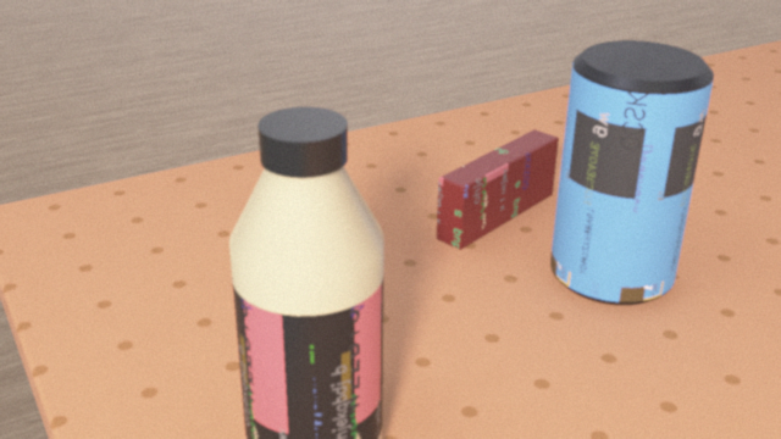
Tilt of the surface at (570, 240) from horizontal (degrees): 90
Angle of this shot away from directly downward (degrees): 61
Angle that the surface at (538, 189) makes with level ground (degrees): 90
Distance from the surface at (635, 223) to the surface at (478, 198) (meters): 0.098
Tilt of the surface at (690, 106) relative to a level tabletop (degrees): 90
